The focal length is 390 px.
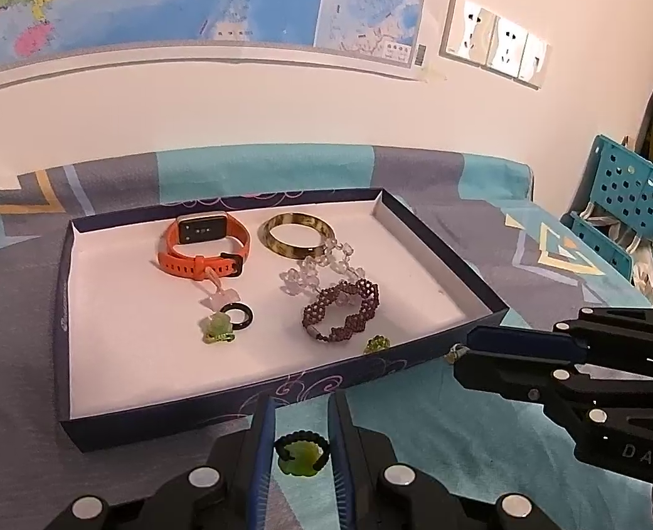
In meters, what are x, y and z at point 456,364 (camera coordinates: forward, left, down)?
(0.162, -0.059, 0.043)

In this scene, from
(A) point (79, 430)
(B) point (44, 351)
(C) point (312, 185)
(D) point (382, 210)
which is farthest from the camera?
(C) point (312, 185)

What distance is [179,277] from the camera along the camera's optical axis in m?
0.268

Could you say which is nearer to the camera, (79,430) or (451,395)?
(79,430)

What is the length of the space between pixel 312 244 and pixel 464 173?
0.338 m

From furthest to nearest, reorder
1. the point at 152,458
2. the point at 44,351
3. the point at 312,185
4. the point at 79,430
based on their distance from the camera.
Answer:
the point at 312,185
the point at 44,351
the point at 152,458
the point at 79,430

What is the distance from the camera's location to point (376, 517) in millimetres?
67

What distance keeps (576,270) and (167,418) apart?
47.6 cm

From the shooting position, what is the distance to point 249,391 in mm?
177

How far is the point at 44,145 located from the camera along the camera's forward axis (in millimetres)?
282

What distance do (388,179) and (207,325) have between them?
0.332 m

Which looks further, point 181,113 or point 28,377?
point 181,113

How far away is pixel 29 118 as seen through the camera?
0.854ft

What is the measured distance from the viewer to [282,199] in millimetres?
344

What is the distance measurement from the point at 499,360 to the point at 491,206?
0.408 metres

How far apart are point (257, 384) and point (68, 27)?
33.6cm

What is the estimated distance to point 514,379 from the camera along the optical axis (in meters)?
0.141

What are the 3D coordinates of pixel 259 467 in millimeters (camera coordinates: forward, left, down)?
(81, 15, 47)

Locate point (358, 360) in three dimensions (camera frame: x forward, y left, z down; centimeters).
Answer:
(20.4, -1.8, 5.2)

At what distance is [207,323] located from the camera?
239mm

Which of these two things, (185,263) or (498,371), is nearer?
(498,371)

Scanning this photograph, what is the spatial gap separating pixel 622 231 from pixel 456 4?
694mm

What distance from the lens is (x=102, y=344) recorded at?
20.5 centimetres
